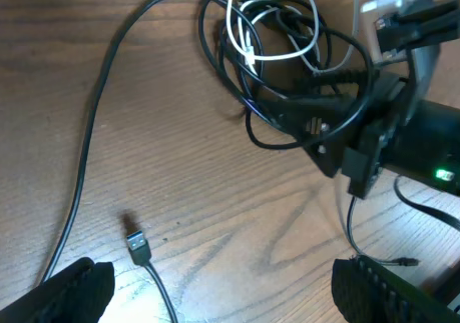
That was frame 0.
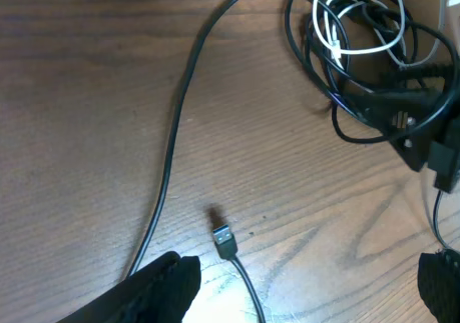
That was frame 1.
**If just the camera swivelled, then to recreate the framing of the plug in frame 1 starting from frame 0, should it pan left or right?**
Left

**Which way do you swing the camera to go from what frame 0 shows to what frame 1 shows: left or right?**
Left

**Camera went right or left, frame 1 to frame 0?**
Right

